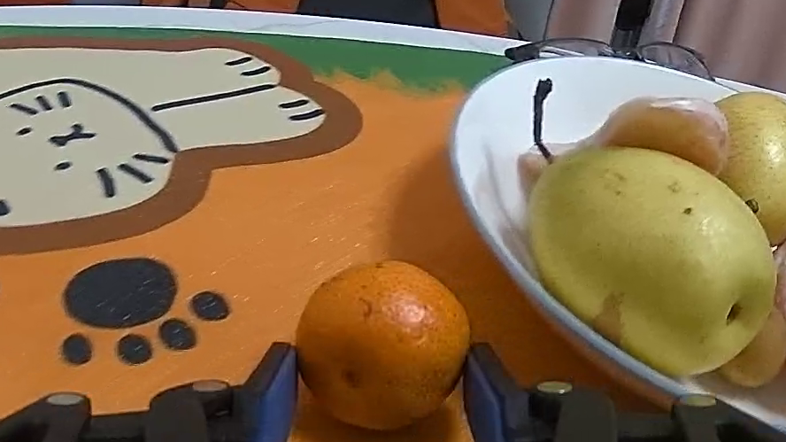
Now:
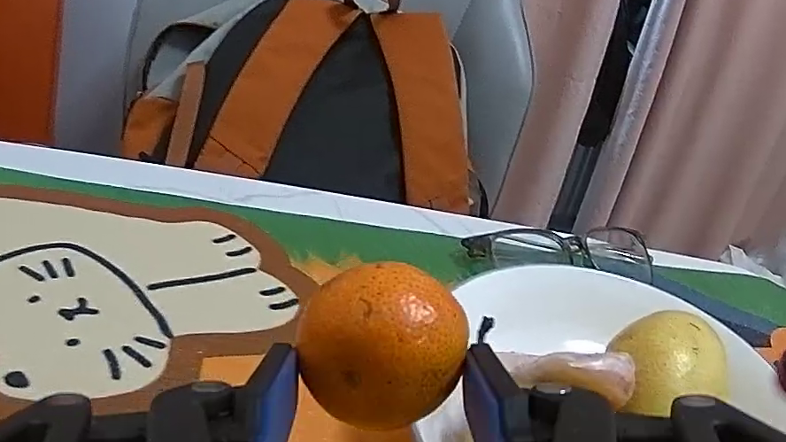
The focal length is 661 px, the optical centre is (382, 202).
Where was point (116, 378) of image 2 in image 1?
[110, 196]
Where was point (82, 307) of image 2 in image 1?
[77, 133]
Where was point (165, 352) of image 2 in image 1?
[168, 166]
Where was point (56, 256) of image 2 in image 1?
[51, 91]
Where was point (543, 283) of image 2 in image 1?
[602, 74]
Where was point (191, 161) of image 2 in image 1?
hidden
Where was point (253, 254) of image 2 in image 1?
[272, 73]
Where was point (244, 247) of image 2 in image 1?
[262, 67]
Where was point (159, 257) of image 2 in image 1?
[166, 81]
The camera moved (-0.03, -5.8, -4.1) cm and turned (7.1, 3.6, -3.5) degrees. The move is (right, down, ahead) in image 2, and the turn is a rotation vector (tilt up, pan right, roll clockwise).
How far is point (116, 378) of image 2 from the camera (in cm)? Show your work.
Same point in image 1: (110, 196)
Lens distortion: too large to triangulate
Depth ≈ 26.6 cm
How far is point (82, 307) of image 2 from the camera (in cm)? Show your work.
Same point in image 1: (77, 133)
Lens distortion: too large to triangulate
Depth ≈ 29.8 cm
